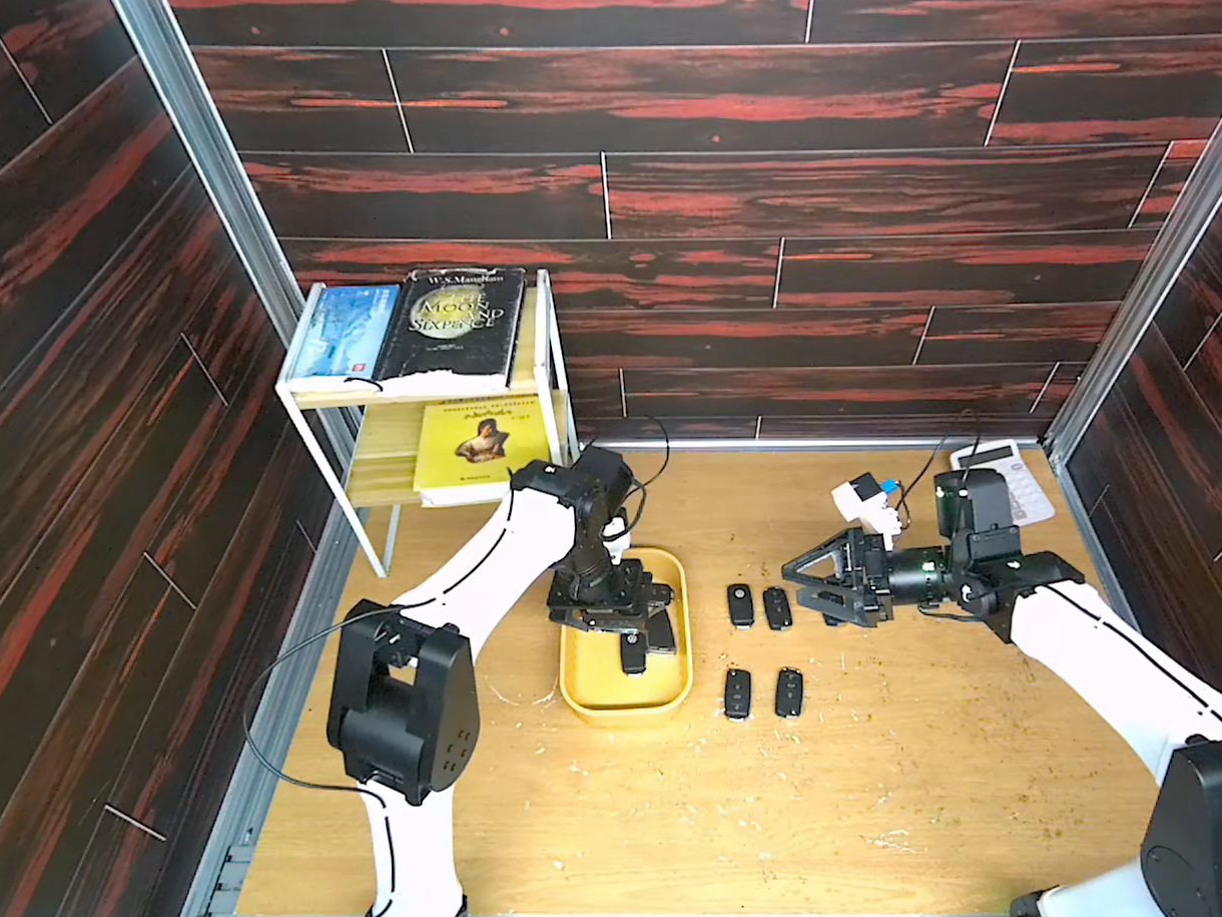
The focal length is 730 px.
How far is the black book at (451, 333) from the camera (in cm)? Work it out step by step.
Real span ≈ 15.1 cm
Opposite edges: (387, 333), (515, 333)
Span in the image = 515 - 387 = 128 px
Depth = focal length * real span / span in the image = 730 * 15.1 / 128 = 86.1 cm
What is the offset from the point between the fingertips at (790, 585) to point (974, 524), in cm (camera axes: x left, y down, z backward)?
-15.0, -6.5, 10.8
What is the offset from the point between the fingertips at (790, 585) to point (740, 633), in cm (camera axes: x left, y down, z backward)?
3.1, 8.7, -23.7
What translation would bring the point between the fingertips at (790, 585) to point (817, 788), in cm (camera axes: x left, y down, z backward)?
-4.8, 25.1, -9.9
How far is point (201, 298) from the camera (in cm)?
87.4
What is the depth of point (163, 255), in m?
0.802
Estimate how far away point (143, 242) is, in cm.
77.2
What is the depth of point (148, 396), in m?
0.777
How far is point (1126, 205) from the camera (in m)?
0.936
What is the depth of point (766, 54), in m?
0.790
